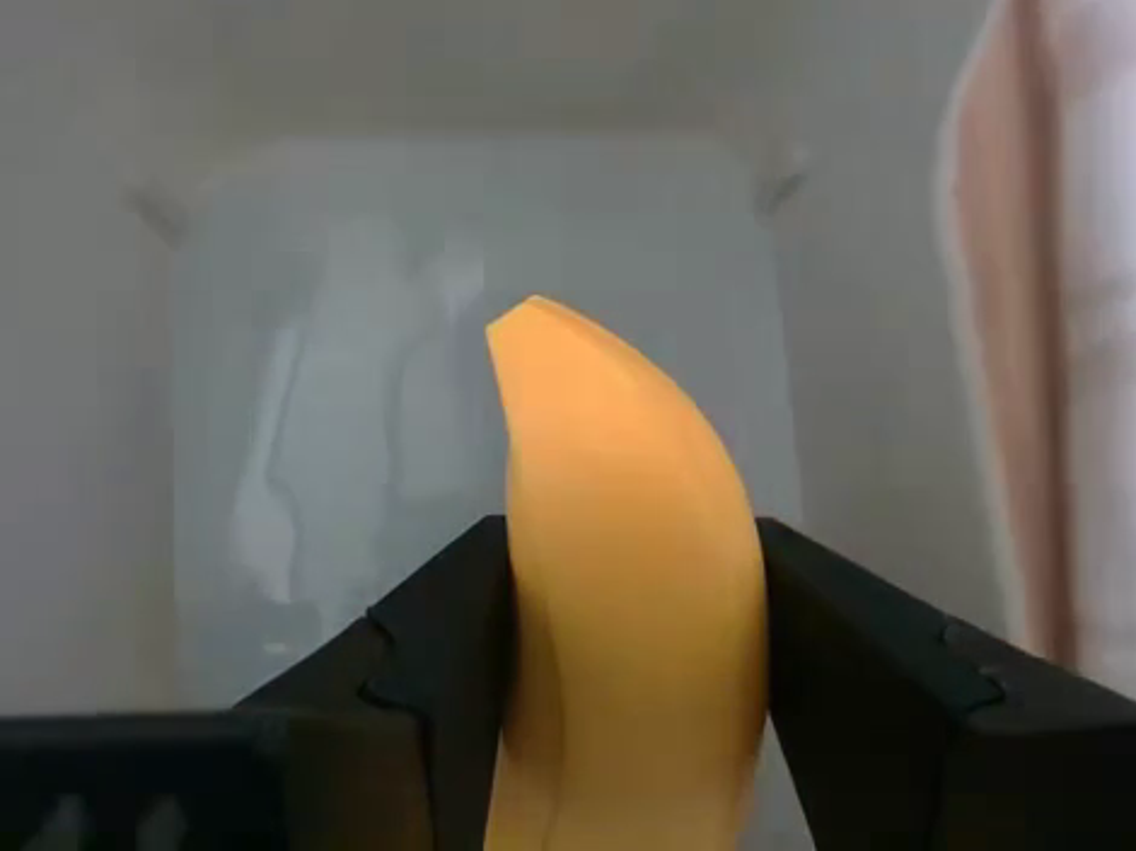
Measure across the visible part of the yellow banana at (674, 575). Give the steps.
Physical size ≈ 2.8 cm
Edges: (513, 574), (762, 576)
Apparent size = √((762 - 513)² + (576 - 574)²) = 249 px
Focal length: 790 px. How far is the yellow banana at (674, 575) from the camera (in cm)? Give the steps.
Distance = focal length · physical size / apparent size = 790 · 2.8 / 249 = 8.9 cm
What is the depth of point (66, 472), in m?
0.124
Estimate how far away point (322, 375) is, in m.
0.155
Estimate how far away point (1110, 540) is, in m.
0.151
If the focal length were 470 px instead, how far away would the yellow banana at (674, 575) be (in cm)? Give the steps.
Distance = focal length · physical size / apparent size = 470 · 2.8 / 249 = 5.3 cm
